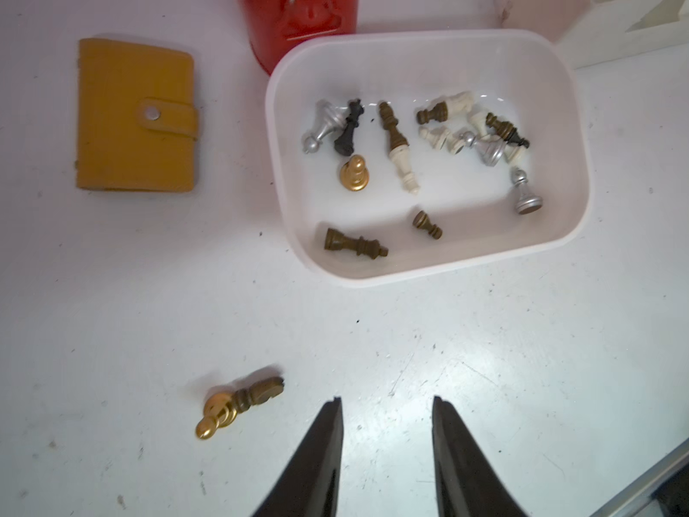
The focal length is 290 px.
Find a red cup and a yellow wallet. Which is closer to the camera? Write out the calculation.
Red cup: pixel (281, 22), depth ≈ 19.2 cm
Yellow wallet: pixel (138, 113), depth ≈ 21.6 cm
Comparison: 19.2 < 21.6
Answer: red cup
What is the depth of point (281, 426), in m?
0.24
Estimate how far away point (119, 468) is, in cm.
21.8
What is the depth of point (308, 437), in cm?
7.6
